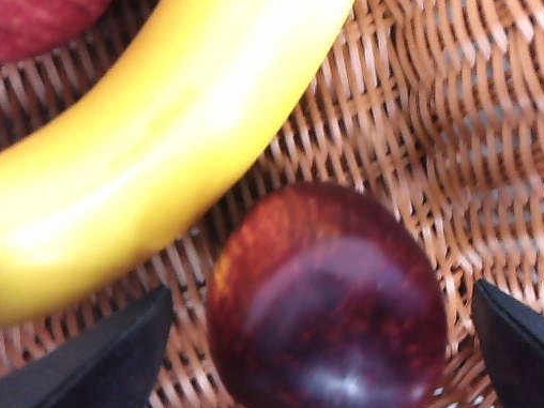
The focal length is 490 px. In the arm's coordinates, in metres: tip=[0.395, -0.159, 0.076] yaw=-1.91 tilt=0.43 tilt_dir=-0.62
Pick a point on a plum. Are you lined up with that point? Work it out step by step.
Plum: at (329, 311)
Where the gripper would land: (327, 296)
Error right in the picture ≈ -0.003 m
Error up in the picture ≈ 0.001 m
Picture right, in the arm's axes = (cos(yaw), sin(yaw)) = (cos(-1.91), sin(-1.91)) = (-0.333, -0.943)
Picture up, in the arm's axes = (-sin(yaw), cos(yaw)) = (0.943, -0.333)
Move = error right × picture right + error up × picture up = -0.003 × (-0.333, -0.943) + 0.001 × (0.943, -0.333) = (0.002, 0.002) m
Target = tip + move = (0.395, -0.159) + (0.002, 0.002) = (0.397, -0.157) m
Distance to move = √(0.002² + 0.002²) = 0.003 m
Lined up (within 0.02 m)? 0.003 < 0.02, so yes
